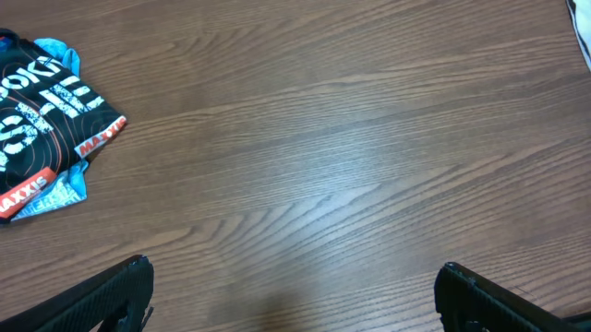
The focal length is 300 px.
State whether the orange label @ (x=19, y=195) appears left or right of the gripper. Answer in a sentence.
In this image, the orange label @ (x=19, y=195) sits on the gripper's left.
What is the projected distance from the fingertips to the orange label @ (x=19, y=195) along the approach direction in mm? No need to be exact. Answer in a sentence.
The forward distance from the fingertips along the tool axis to the orange label @ (x=19, y=195) is 220 mm.
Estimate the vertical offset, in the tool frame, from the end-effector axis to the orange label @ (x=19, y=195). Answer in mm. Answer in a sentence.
The TCP, moving up or down in the end effector's frame to center on the orange label @ (x=19, y=195), needs to go 107 mm down.
